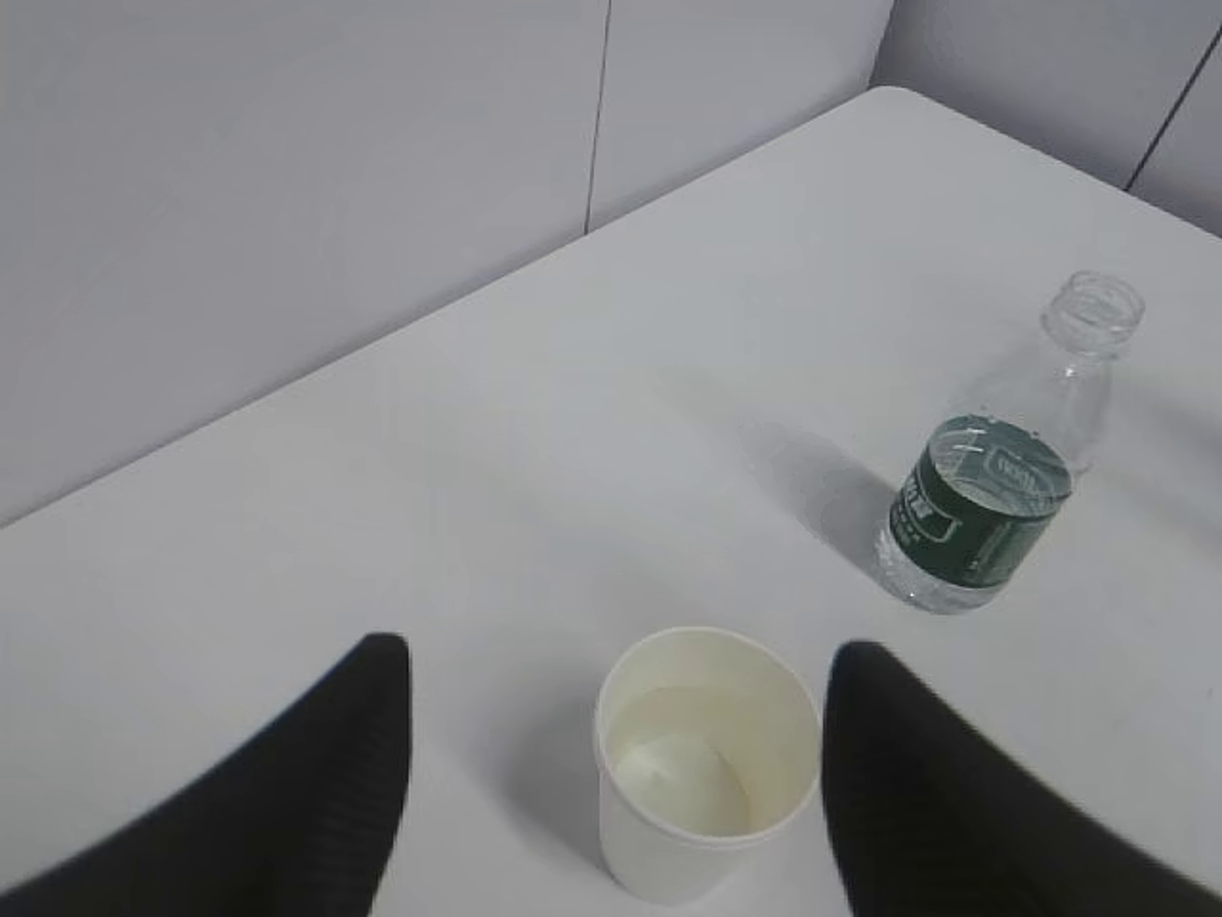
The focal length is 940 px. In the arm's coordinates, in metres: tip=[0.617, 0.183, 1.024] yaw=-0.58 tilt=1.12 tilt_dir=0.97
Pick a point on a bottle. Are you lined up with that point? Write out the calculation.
Bottle: pixel (993, 480)
Spot straight below the gripper: below the image
Offset right in the image ≈ 0.167 m
Offset up in the image ≈ 0.201 m
Image right, in the arm's axes = (cos(yaw), sin(yaw)) = (cos(-0.58), sin(-0.58)) = (0.836, -0.548)
Image up, in the arm's axes = (-sin(yaw), cos(yaw)) = (0.548, 0.836)
Move = offset right · image right + offset up · image up = 0.167 · (0.836, -0.548) + 0.201 · (0.548, 0.836) = (0.250, 0.077) m
Target = tip + move = (0.617, 0.183) + (0.250, 0.077) = (0.867, 0.260) m
Length of the move = √(0.250² + 0.077²) = 0.262 m
Lined up (within 0.02 m)? 0.262 ≥ 0.02, so no
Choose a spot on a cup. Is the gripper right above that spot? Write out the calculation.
Cup: pixel (707, 784)
Spot straight below the gripper: below the image
Offset right in the image ≈ 0.045 m
Offset up in the image ≈ 0.090 m
Image right, in the arm's axes = (cos(yaw), sin(yaw)) = (cos(-0.58), sin(-0.58)) = (0.836, -0.548)
Image up, in the arm's axes = (-sin(yaw), cos(yaw)) = (0.548, 0.836)
Move = offset right · image right + offset up · image up = 0.045 · (0.836, -0.548) + 0.090 · (0.548, 0.836) = (0.087, 0.051) m
Target = tip + move = (0.617, 0.183) + (0.087, 0.051) = (0.704, 0.234) m
Length of the move = √(0.087² + 0.051²) = 0.101 m
Lined up (within 0.02 m)? 0.101 ≥ 0.02, so no
